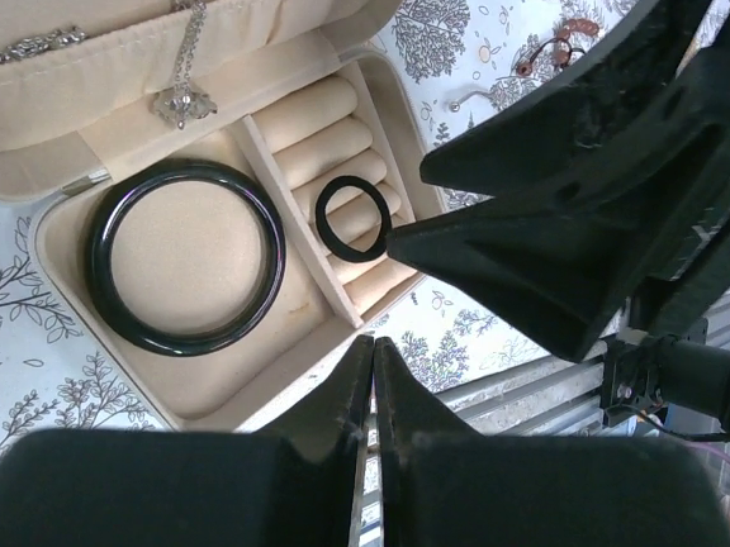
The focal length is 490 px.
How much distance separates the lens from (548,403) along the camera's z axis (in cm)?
37.2

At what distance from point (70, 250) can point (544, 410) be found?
331 mm

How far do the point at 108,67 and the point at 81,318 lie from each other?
0.252 feet

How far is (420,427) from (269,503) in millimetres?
50

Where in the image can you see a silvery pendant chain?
(183, 101)

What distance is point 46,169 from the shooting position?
0.145 meters

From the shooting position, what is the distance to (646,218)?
11.9 centimetres

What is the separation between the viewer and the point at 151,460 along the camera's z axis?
0.111ft

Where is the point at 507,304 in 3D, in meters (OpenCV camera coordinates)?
(0.050, 0.011, 0.172)

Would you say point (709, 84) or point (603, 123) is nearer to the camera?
point (709, 84)

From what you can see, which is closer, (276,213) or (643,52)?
(643,52)

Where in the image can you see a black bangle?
[99,262]

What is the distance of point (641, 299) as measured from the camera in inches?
5.92

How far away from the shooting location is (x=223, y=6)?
0.139 m

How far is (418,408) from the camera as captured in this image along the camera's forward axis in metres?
0.090

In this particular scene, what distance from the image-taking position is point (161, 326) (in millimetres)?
193

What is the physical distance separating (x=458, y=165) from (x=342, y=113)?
52 mm

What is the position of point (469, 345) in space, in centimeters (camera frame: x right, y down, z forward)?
(6.6, 4.5, 30.8)

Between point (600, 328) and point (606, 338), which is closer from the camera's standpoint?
point (600, 328)
